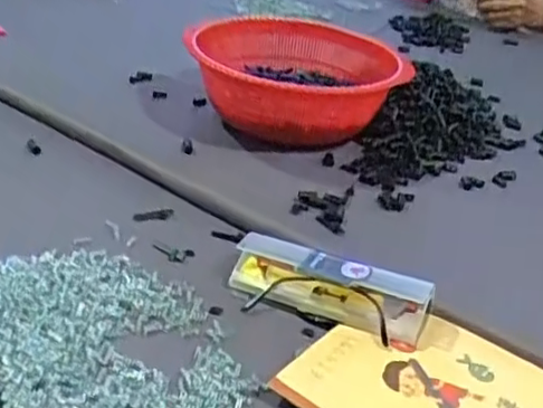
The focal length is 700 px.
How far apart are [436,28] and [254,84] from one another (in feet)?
1.950

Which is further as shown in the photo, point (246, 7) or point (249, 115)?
point (246, 7)

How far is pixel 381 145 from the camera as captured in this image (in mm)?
753

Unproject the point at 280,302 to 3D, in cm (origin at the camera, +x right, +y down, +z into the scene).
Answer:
(0.7, 7.6, 54.6)

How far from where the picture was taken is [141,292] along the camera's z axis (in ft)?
1.774

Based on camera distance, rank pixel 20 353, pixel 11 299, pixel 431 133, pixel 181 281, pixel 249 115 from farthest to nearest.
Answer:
1. pixel 431 133
2. pixel 249 115
3. pixel 181 281
4. pixel 11 299
5. pixel 20 353

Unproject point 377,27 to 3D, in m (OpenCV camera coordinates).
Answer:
(0.201, -0.337, 1.321)

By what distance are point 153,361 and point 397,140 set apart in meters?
0.396

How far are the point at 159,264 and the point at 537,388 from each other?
30.2cm

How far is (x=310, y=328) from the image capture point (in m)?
0.529

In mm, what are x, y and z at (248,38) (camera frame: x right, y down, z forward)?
(-28, -202, 851)

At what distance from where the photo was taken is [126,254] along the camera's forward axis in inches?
23.00

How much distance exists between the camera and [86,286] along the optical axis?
1.758 feet

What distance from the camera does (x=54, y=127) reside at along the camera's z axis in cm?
75.7

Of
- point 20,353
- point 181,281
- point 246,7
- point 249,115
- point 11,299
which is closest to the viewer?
point 20,353

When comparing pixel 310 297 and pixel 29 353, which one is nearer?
pixel 29 353

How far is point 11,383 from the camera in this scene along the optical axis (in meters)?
0.440

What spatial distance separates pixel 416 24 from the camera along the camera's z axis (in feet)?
4.045

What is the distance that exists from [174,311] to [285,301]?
0.085 meters

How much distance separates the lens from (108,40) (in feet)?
4.294

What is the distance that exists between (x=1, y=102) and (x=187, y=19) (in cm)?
52.1

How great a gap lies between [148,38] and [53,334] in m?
0.902

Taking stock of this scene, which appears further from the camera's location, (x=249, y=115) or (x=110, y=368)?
(x=249, y=115)
